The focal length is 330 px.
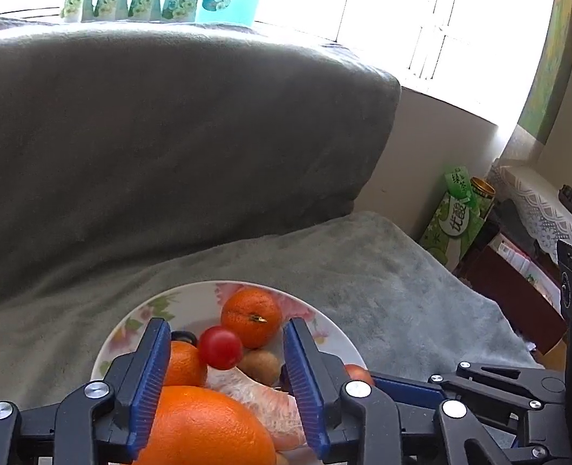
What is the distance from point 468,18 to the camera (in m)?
1.421

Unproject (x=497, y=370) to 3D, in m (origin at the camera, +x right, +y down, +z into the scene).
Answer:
(0.133, 0.080, 0.160)

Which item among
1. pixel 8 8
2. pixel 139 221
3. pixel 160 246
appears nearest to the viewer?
pixel 139 221

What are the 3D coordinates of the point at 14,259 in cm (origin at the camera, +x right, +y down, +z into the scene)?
(-21.2, 2.0, 19.7)

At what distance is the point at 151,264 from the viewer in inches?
10.99

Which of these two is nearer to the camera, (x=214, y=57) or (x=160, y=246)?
(x=214, y=57)

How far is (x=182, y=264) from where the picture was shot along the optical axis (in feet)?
0.909

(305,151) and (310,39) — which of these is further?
(310,39)

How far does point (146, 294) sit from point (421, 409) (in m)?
0.220

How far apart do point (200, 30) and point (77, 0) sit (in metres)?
0.380

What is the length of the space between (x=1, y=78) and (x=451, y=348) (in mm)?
424

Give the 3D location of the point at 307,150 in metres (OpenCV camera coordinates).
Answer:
(0.024, -0.086, 0.341)

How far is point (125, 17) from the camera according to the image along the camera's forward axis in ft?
1.464

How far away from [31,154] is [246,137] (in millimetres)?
178

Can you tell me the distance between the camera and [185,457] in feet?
0.339

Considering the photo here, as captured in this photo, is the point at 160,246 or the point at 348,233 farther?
the point at 348,233

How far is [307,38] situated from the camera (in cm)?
114.3

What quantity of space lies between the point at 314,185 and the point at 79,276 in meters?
0.267

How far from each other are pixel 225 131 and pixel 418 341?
256 mm

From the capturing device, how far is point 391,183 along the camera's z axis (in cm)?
54.5

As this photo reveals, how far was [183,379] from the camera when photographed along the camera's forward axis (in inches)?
6.27

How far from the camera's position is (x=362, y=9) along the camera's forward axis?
1213 mm

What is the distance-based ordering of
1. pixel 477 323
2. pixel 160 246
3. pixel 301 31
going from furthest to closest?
pixel 301 31 → pixel 477 323 → pixel 160 246
